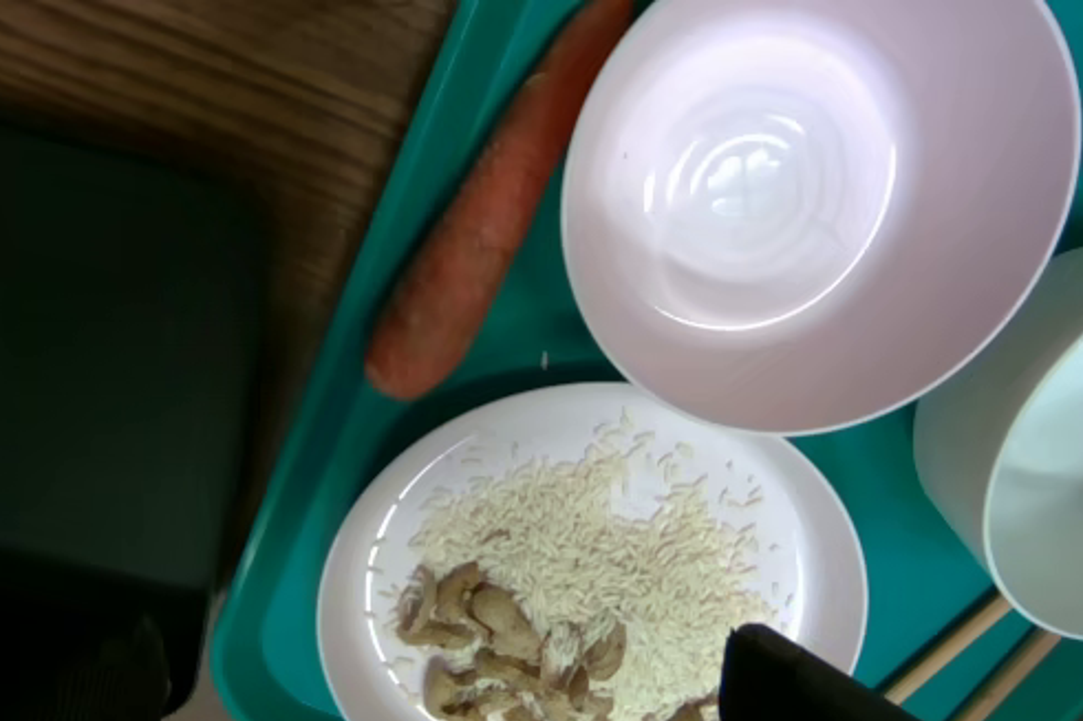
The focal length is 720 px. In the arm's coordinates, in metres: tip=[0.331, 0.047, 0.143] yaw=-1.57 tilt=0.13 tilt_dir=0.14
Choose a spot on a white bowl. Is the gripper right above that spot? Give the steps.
White bowl: pixel (823, 162)
Going straight down, the gripper lands at: (450, 380)
Offset right in the picture: about 0.107 m
Offset up in the picture: about 0.063 m
Picture right, in the arm's axes = (cos(yaw), sin(yaw)) = (cos(-1.57), sin(-1.57)) = (0.001, -1.000)
Picture up, in the arm's axes = (-sin(yaw), cos(yaw)) = (1.000, 0.001)
Move = offset right * picture right + offset up * picture up = 0.107 * (0.001, -1.000) + 0.063 * (1.000, 0.001) = (0.063, -0.107) m
Target = tip + move = (0.331, 0.047) + (0.063, -0.107) = (0.394, -0.060) m
Length of the move = sqrt(0.063^2 + (-0.107)^2) = 0.124 m
Lined up (within 0.02 m)? 0.124 >= 0.02, so no
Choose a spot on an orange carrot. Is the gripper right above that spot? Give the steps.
Orange carrot: pixel (431, 320)
Going straight down, the gripper lands at: (450, 380)
Offset right in the picture: about -0.006 m
Offset up in the picture: about 0.019 m
Picture right, in the arm's axes = (cos(yaw), sin(yaw)) = (cos(-1.57), sin(-1.57)) = (0.001, -1.000)
Picture up, in the arm's axes = (-sin(yaw), cos(yaw)) = (1.000, 0.001)
Move = offset right * picture right + offset up * picture up = -0.006 * (0.001, -1.000) + 0.019 * (1.000, 0.001) = (0.019, 0.006) m
Target = tip + move = (0.331, 0.047) + (0.019, 0.006) = (0.350, 0.053) m
Length of the move = sqrt(0.019^2 + 0.006^2) = 0.01992 m
Lined up (within 0.02 m)? 0.01992 < 0.02, so yes
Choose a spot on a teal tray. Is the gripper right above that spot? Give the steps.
Teal tray: pixel (931, 583)
Going straight down, the gripper lands at: (450, 380)
Offset right in the picture: about 0.176 m
Offset up in the picture: about -0.081 m
Picture right, in the arm's axes = (cos(yaw), sin(yaw)) = (cos(-1.57), sin(-1.57)) = (0.001, -1.000)
Picture up, in the arm's axes = (-sin(yaw), cos(yaw)) = (1.000, 0.001)
Move = offset right * picture right + offset up * picture up = 0.176 * (0.001, -1.000) + (-0.081) * (1.000, 0.001) = (-0.081, -0.176) m
Target = tip + move = (0.331, 0.047) + (-0.081, -0.176) = (0.250, -0.129) m
Length of the move = sqrt((-0.081)^2 + (-0.176)^2) = 0.194 m
Lined up (within 0.02 m)? 0.194 >= 0.02, so no
